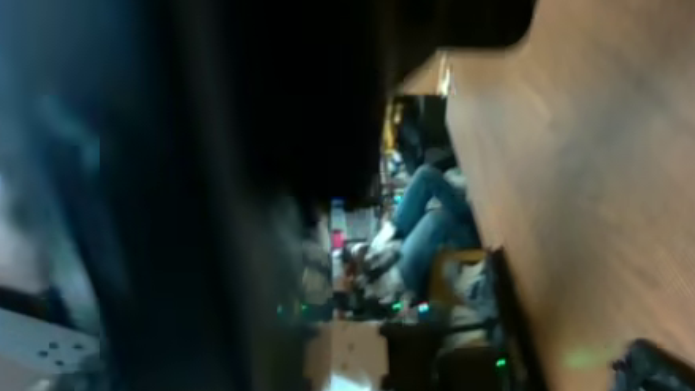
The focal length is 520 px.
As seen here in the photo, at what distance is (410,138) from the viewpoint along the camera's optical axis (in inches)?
137.68

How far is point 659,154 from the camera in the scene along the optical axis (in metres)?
0.26

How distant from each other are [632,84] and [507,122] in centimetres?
25.7

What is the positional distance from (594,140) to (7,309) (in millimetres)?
372

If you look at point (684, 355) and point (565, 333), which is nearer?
point (684, 355)

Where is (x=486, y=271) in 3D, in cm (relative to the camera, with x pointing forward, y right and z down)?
(57.5, 16.0, 8.6)

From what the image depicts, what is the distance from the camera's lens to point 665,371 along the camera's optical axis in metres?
0.08

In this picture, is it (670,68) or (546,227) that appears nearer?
(670,68)

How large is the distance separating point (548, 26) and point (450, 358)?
1.010 feet

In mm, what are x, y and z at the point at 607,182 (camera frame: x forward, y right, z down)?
(325, 173, -8)

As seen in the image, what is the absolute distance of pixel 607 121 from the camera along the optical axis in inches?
12.66

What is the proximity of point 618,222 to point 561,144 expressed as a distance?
10.4 centimetres

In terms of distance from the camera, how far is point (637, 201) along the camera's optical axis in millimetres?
288

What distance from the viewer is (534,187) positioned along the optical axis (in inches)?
18.31

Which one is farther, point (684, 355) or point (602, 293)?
point (602, 293)

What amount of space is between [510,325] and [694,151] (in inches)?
12.01

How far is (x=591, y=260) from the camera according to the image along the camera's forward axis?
353 mm

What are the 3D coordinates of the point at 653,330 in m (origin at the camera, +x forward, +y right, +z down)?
(0.277, 0.174, 0.077)

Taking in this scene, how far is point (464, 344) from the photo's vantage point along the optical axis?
19.08 inches

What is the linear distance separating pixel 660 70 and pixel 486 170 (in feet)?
1.24

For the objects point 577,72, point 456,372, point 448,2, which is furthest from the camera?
point 456,372

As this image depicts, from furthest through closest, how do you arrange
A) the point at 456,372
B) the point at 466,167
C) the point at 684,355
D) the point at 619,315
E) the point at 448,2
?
the point at 466,167
the point at 456,372
the point at 619,315
the point at 684,355
the point at 448,2

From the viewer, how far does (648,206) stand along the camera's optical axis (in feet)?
0.91
